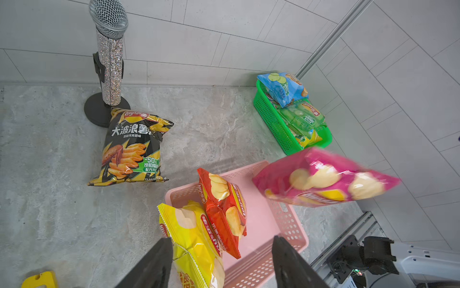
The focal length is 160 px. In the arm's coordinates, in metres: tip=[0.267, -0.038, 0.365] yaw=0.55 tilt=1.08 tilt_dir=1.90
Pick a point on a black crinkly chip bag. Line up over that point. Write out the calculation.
Black crinkly chip bag: pixel (136, 130)
Spot straight below the gripper: (164, 256)
Gap right in the picture ~ -0.120 m
Gap up in the picture ~ 0.239 m
Picture right, in the arm's axes = (cos(yaw), sin(yaw)) = (cos(0.55), sin(0.55)) = (0.853, 0.523)
Picture up, in the arm's axes = (-sin(yaw), cos(yaw)) = (-0.523, 0.853)
Move = gap right * picture right + gap up * picture up = -0.120 * (0.853, 0.523) + 0.239 * (-0.523, 0.853) = (-0.227, 0.141) m
Target = tip + move = (0.267, -0.038) + (-0.227, 0.141) = (0.040, 0.103) m
Distance to move = sqrt((-0.227)**2 + 0.141**2) = 0.267 m
Lined up already (within 0.02 m)? 0.267 >= 0.02, so no
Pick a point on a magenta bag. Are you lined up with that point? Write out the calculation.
Magenta bag: pixel (313, 178)
Spot straight below the gripper: (164, 256)
Gap right in the picture ~ 0.222 m
Gap up in the picture ~ 0.112 m
Picture right, in the arm's axes = (cos(yaw), sin(yaw)) = (cos(0.55), sin(0.55)) = (0.853, 0.523)
Picture up, in the arm's axes = (-sin(yaw), cos(yaw)) = (-0.523, 0.853)
Move = gap right * picture right + gap up * picture up = 0.222 * (0.853, 0.523) + 0.112 * (-0.523, 0.853) = (0.131, 0.212) m
Target = tip + move = (0.267, -0.038) + (0.131, 0.212) = (0.398, 0.174) m
Distance to move = sqrt(0.131**2 + 0.212**2) = 0.249 m
Lined up (within 0.02 m)? 0.249 >= 0.02, so no
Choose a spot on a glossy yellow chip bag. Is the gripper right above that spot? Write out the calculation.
Glossy yellow chip bag: pixel (184, 223)
Spot straight below the gripper: (164, 256)
Gap right in the picture ~ 0.006 m
Gap up in the picture ~ 0.037 m
Picture right, in the arm's axes = (cos(yaw), sin(yaw)) = (cos(0.55), sin(0.55)) = (0.853, 0.523)
Picture up, in the arm's axes = (-sin(yaw), cos(yaw)) = (-0.523, 0.853)
Move = gap right * picture right + gap up * picture up = 0.006 * (0.853, 0.523) + 0.037 * (-0.523, 0.853) = (-0.014, 0.035) m
Target = tip + move = (0.267, -0.038) + (-0.014, 0.035) = (0.253, -0.003) m
Distance to move = sqrt((-0.014)**2 + 0.035**2) = 0.038 m
Lined up (within 0.02 m)? 0.038 >= 0.02, so no
